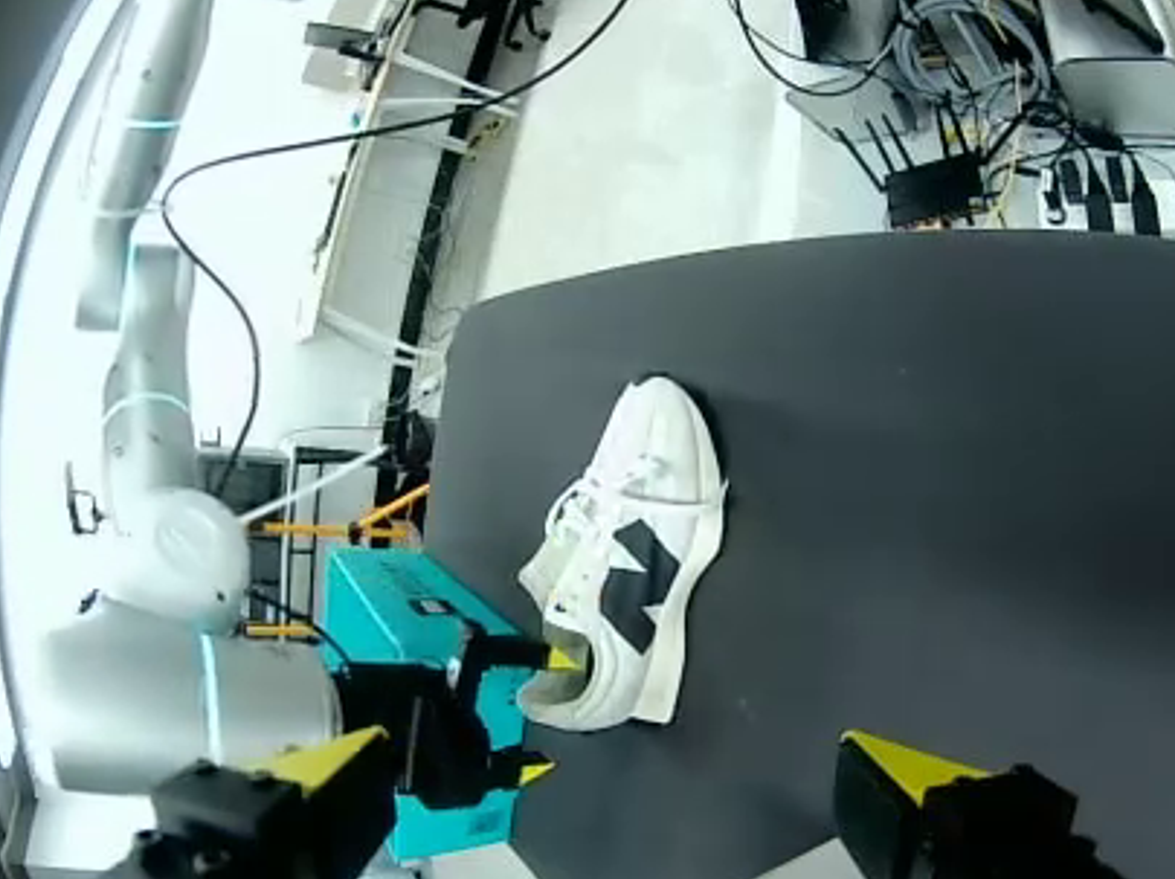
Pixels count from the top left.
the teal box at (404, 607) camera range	27.4 in
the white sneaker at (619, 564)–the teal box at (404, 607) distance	14.0 in
